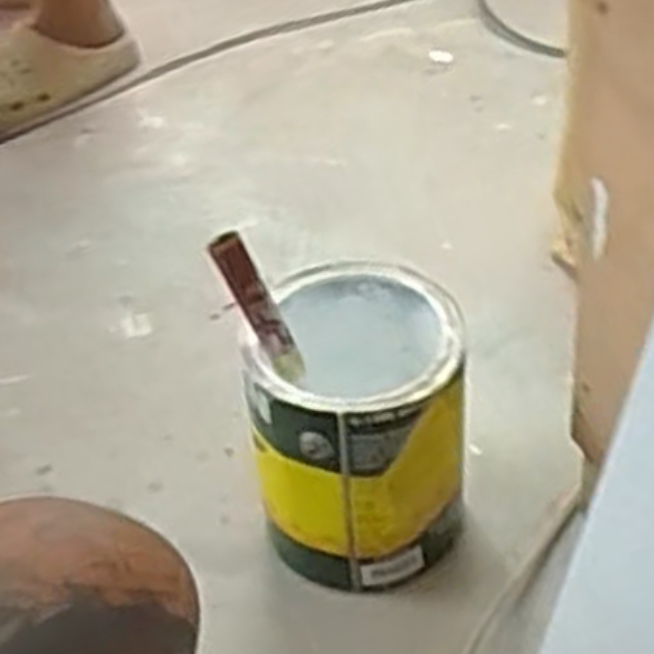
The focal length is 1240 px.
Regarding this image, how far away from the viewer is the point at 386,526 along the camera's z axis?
0.944 m

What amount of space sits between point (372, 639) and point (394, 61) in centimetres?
96.1

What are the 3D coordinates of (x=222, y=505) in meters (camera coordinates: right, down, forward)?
(-0.091, 0.157, 1.098)

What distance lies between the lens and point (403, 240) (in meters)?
1.347

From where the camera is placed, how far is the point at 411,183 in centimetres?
140.2

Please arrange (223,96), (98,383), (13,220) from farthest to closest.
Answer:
(223,96), (13,220), (98,383)

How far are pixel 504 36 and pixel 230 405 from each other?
2.600 feet

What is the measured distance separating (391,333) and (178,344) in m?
0.311

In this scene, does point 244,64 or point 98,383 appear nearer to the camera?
point 98,383

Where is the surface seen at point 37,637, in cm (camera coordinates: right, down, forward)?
(-10.4, 11.2, 45.8)

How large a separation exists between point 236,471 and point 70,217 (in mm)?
474

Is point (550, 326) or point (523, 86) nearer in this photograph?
point (550, 326)

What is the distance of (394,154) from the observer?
57.56 inches

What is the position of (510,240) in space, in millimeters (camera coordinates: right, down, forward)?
(201, -95, 1351)

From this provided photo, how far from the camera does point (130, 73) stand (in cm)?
169.0

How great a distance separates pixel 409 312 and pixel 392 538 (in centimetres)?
18.7

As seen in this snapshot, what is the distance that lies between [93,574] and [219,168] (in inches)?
42.21

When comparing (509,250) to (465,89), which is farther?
(465,89)

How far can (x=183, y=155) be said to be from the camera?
5.067 feet

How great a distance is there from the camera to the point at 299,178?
1.469 meters

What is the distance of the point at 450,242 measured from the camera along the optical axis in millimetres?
1356

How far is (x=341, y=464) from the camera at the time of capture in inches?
35.04

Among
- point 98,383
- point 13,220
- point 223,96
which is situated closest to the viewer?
point 98,383
